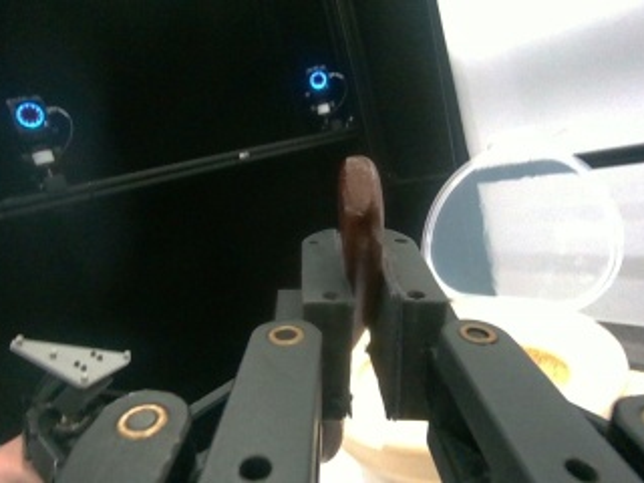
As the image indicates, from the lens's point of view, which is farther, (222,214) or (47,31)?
(222,214)

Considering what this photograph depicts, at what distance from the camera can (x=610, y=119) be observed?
1.509 m

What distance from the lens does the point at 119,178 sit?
1154mm

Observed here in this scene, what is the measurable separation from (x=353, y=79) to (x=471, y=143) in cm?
58.4

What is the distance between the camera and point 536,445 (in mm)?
50

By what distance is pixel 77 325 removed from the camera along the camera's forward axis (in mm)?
1116

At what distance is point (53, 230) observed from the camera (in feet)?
3.536

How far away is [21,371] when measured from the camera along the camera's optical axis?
1.051 m

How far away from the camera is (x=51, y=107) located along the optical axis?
1065 millimetres

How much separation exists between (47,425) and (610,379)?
41.5 centimetres

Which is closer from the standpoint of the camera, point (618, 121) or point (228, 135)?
point (228, 135)

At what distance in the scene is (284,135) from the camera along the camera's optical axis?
1.472 metres

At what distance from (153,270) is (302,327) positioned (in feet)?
4.083

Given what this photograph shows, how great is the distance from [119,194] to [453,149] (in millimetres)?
1112

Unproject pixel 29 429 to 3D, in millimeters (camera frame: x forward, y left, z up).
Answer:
(358, 244, -157)

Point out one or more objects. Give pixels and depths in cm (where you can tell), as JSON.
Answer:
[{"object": "spoon", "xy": [357, 214]}, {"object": "lid", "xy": [522, 226], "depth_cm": 34.4}]

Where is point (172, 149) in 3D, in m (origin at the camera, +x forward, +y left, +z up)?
(1.243, 0.429, 0.262)

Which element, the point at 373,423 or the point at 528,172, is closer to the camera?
the point at 373,423
